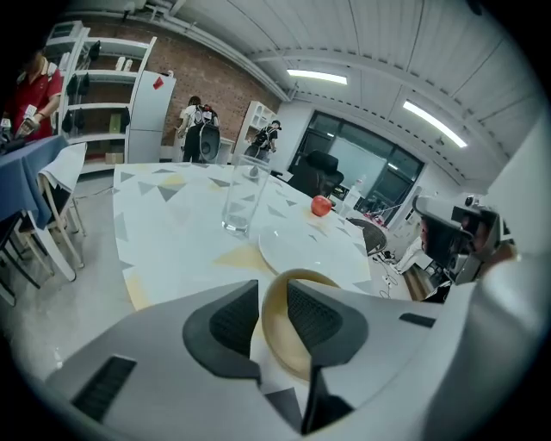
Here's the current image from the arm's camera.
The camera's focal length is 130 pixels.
1. Compared with the point at (x=290, y=104), is the point at (x=363, y=130) farther from the camera? Answer in JSON.
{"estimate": false}
2. The point at (x=185, y=228) vs the point at (x=171, y=156): is the first one farther from the camera? Answer in JSON.
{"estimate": false}
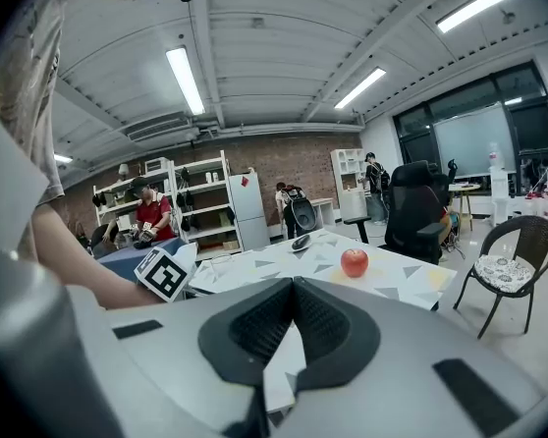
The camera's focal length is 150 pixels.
3. Compared with the point at (x=259, y=155), is the point at (x=211, y=183) farther from the camera? Answer in JSON.
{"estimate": false}
4. The point at (x=350, y=141) vs the point at (x=317, y=77): is the first one farther from the camera? Answer in JSON.
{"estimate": true}
